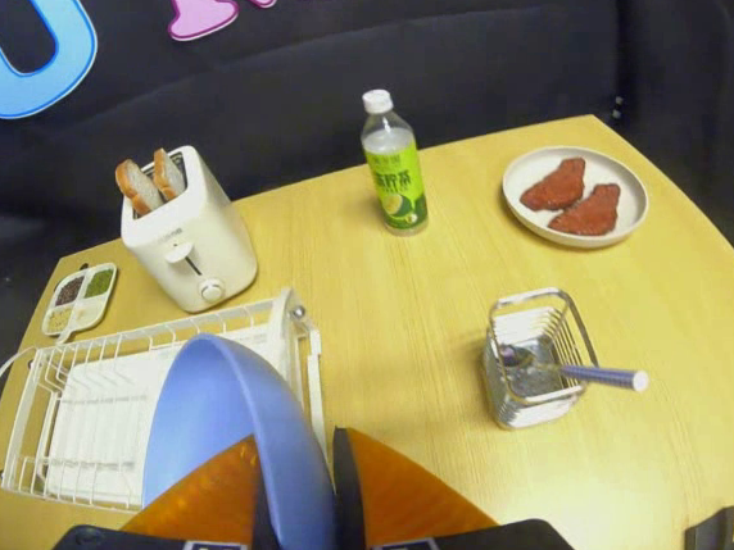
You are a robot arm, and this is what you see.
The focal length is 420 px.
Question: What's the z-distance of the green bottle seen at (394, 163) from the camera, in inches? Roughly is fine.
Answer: approx. 18 in

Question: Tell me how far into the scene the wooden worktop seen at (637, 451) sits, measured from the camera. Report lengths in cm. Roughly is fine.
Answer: approx. 30 cm

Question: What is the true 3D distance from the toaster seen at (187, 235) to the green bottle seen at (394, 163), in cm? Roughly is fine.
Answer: approx. 26 cm

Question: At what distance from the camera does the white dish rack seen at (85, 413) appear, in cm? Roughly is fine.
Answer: approx. 43 cm

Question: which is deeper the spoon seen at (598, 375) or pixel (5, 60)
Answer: pixel (5, 60)

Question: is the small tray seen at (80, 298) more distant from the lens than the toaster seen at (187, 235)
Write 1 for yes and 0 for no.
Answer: 1

